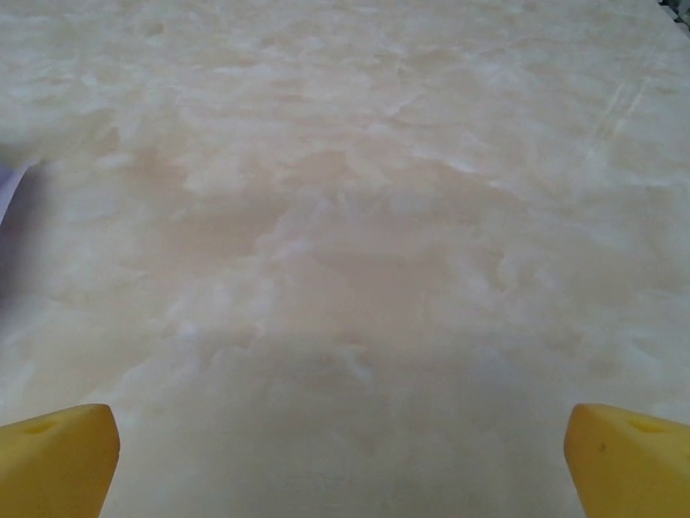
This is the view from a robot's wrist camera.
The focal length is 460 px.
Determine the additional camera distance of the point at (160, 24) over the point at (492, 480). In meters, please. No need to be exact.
about 0.16 metres
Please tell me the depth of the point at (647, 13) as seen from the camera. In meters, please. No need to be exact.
about 0.34 metres
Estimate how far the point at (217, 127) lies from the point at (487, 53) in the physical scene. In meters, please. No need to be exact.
about 0.18 metres
